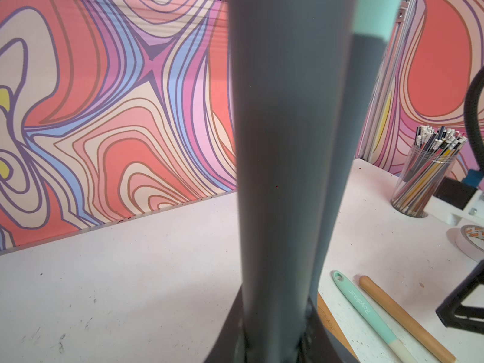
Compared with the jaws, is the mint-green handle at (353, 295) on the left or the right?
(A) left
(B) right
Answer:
(B) right
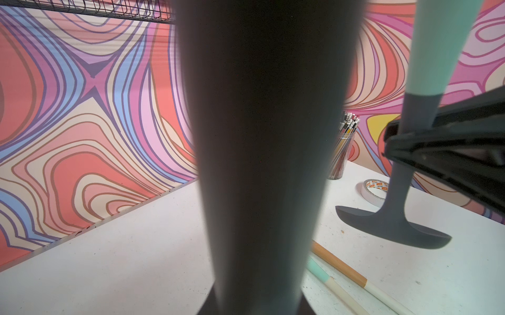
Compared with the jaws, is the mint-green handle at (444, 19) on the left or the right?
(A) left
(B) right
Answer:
(B) right
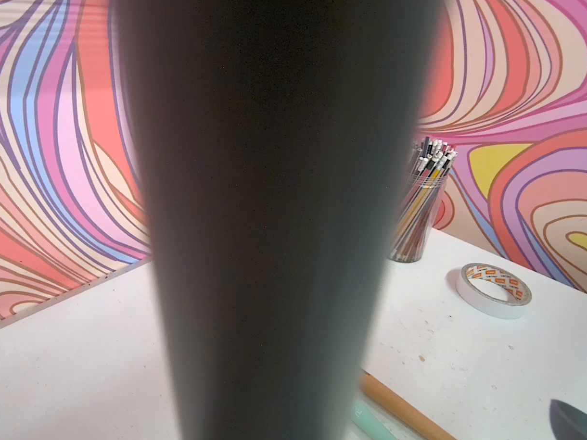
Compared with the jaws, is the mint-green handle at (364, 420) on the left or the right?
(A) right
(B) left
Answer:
(A) right
